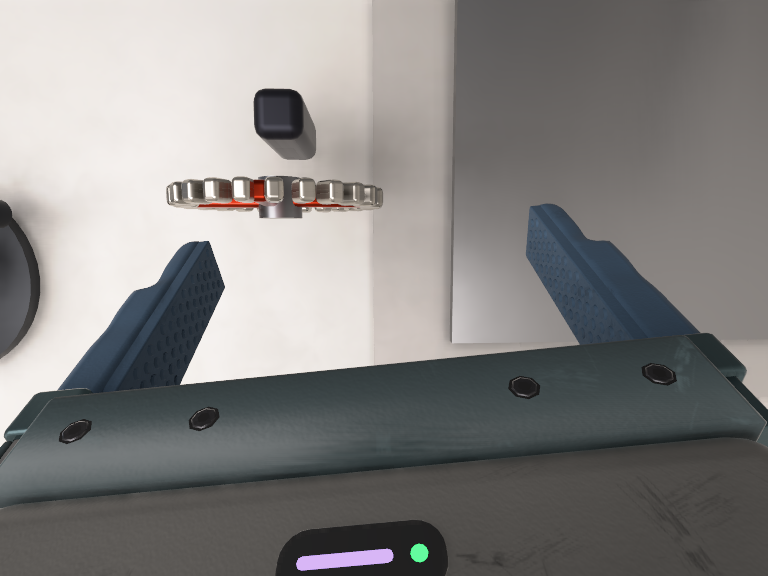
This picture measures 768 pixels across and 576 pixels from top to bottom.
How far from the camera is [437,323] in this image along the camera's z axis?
0.421 m

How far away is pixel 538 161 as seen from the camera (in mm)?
397

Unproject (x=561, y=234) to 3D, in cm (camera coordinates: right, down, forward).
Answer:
(5.3, -1.6, 13.7)

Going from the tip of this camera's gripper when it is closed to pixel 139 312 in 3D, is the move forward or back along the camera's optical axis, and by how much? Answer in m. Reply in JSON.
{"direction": "back", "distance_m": 0.041}

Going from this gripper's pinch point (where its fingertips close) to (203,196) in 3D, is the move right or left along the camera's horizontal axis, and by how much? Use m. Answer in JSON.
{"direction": "left", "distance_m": 0.084}

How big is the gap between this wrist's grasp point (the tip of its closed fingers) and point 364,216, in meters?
0.253

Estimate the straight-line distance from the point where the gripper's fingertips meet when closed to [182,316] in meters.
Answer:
0.066

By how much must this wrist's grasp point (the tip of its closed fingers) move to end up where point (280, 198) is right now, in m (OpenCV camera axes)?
(-0.045, -0.029, 0.056)

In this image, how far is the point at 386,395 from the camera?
0.072 meters

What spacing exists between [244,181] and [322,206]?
0.065m

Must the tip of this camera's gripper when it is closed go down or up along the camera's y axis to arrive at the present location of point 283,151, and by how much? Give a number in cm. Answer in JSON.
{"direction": "up", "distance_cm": 8.0}

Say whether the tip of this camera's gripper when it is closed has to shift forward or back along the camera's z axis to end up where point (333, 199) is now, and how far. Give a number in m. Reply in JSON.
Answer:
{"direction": "forward", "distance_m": 0.067}

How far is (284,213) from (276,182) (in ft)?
0.170

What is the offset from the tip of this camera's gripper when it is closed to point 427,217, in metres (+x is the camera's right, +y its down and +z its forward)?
(0.043, -0.049, 0.246)

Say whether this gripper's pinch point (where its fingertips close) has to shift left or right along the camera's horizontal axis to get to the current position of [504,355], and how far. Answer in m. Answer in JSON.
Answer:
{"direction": "right", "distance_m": 0.025}

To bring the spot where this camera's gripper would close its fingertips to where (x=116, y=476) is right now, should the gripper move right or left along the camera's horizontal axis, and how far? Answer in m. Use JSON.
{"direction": "left", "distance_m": 0.033}

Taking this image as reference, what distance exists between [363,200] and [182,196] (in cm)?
9.2

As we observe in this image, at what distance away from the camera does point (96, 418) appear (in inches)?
2.93

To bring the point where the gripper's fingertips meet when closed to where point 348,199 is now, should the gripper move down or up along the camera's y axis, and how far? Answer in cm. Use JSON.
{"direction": "up", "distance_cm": 3.3}

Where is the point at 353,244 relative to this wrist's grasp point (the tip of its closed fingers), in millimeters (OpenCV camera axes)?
(-23, -25, 250)
